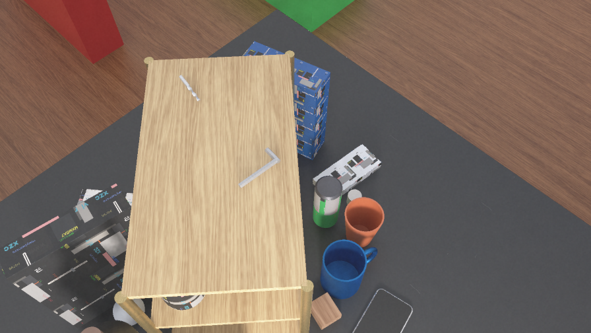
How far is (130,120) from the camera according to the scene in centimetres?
121.2

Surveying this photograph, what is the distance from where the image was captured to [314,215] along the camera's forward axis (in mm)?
1042

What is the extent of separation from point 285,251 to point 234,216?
91 mm

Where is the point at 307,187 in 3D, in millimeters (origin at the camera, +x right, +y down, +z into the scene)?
(27, 47, 1118)

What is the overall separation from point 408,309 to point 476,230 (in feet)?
0.765

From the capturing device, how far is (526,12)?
263.5 cm

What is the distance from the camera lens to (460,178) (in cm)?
113.1

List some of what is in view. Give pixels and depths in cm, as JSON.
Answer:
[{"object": "can", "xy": [326, 201], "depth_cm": 96.0}, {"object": "box", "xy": [74, 258], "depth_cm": 78.5}]

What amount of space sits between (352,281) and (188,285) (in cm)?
34.1

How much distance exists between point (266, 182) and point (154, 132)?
0.201 m

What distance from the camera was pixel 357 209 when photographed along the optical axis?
3.350ft

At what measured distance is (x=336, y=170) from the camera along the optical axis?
111.4 cm

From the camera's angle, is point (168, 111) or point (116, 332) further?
point (168, 111)

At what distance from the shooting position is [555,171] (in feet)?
7.014

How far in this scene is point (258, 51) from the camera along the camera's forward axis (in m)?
1.008

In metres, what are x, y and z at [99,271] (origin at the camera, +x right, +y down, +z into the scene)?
(-0.330, 0.176, 0.859)

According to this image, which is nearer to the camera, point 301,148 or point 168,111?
point 168,111

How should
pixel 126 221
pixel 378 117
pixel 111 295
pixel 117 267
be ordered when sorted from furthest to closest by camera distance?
pixel 378 117 > pixel 111 295 > pixel 117 267 > pixel 126 221
